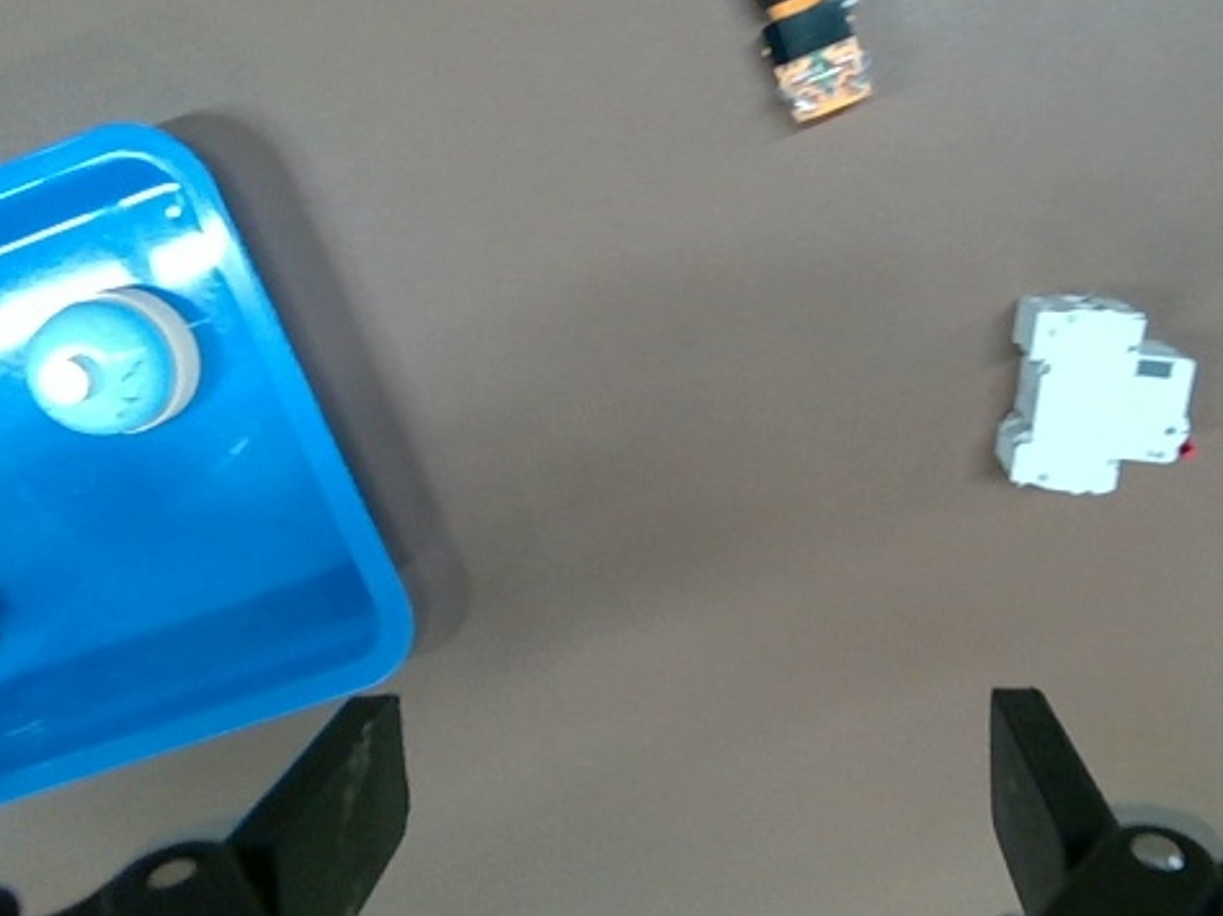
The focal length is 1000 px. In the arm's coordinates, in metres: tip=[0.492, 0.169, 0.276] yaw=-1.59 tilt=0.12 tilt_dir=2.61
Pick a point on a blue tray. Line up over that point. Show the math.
Blue tray: pixel (184, 581)
Going straight down, the gripper lands at: (767, 344)
Offset right in the picture ≈ -0.277 m
Offset up in the picture ≈ -0.112 m
Picture right, in the arm's axes = (cos(yaw), sin(yaw)) = (cos(-1.59), sin(-1.59)) = (-0.019, -1.000)
Picture up, in the arm's axes = (-sin(yaw), cos(yaw)) = (1.000, -0.019)
Move = offset right × picture right + offset up × picture up = -0.277 × (-0.019, -1.000) + (-0.112) × (1.000, -0.019) = (-0.107, 0.279) m
Target = tip + move = (0.492, 0.169) + (-0.107, 0.279) = (0.385, 0.448) m
Length of the move = √((-0.107)² + 0.279²) = 0.299 m
Lined up already (within 0.02 m)? 0.299 ≥ 0.02, so no
